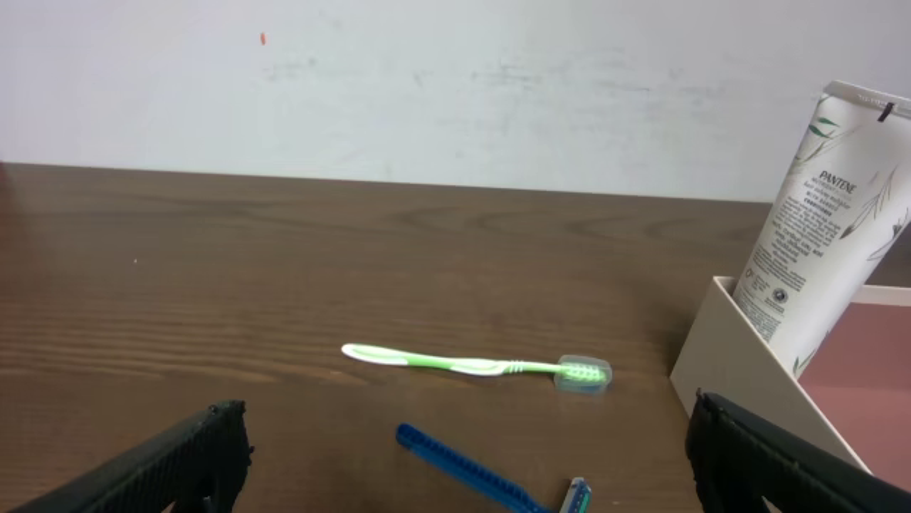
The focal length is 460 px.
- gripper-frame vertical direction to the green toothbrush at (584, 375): down
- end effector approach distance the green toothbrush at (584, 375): 0.177 m
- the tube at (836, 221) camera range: 0.213 m
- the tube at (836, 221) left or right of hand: right
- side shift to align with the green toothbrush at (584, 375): right by 0.086 m
